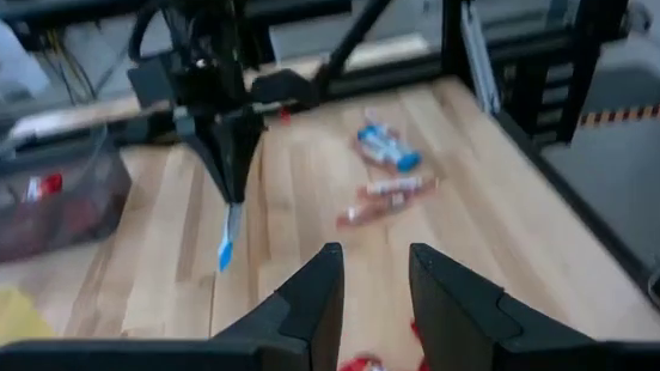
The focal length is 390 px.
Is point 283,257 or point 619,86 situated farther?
point 619,86

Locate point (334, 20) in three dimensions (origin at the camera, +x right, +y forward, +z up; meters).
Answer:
(0.009, 0.858, 0.363)

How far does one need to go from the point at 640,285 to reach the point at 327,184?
0.314 m

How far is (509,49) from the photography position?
1.963 feet

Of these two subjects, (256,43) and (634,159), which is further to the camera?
(634,159)

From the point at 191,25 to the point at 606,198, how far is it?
1590mm

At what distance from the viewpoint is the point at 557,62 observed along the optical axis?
60.0 centimetres

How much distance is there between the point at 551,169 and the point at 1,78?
3807 millimetres

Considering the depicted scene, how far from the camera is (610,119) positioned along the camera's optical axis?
1.727m

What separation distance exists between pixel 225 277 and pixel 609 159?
1713 mm

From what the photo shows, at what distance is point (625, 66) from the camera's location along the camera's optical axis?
2030mm

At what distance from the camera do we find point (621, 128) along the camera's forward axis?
1669 mm

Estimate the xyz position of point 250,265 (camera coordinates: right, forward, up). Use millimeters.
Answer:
(-80, 392, -80)

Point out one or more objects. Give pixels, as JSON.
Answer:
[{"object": "bar", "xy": [228, 238]}]

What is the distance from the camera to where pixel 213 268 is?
39.7 cm

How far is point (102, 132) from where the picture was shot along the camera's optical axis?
0.479 metres

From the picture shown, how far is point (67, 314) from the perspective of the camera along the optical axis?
15.11 inches

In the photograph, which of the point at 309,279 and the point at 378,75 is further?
the point at 378,75
